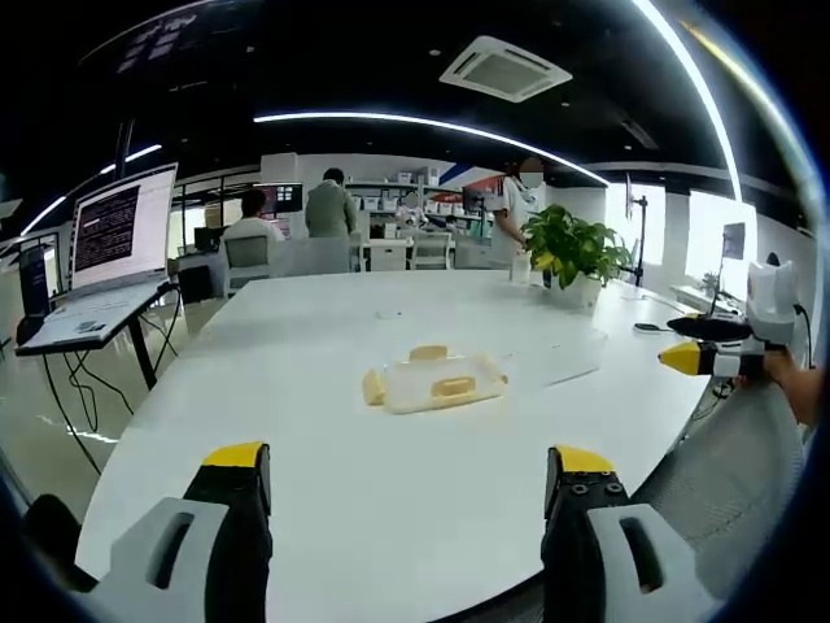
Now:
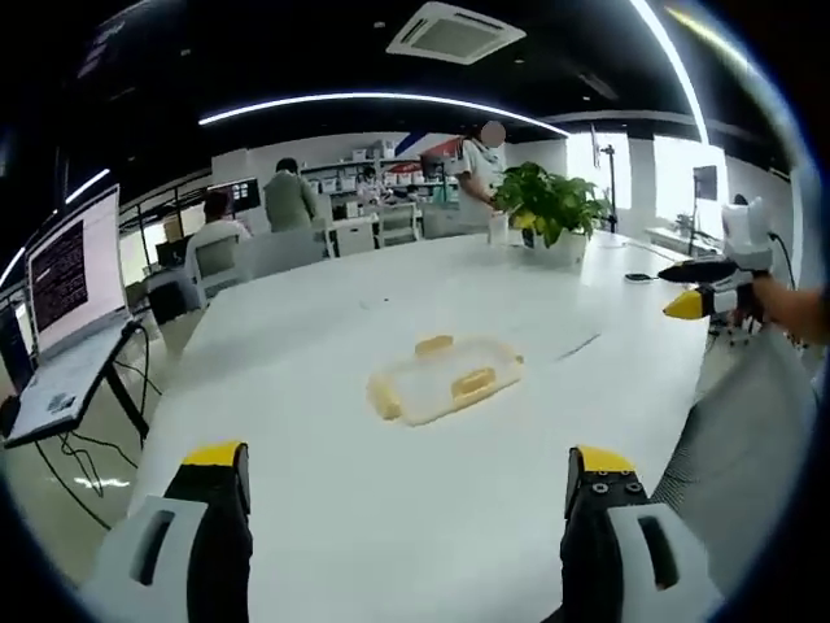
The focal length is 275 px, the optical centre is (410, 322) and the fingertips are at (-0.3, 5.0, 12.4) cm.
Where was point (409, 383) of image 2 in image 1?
[395, 377]
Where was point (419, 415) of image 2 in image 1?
[401, 405]
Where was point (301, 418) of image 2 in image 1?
[298, 394]
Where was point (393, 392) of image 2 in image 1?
[381, 383]
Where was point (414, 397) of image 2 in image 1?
[398, 390]
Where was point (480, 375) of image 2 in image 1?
[461, 382]
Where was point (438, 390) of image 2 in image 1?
[422, 388]
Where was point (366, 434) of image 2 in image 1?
[351, 416]
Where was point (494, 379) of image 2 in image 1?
[474, 388]
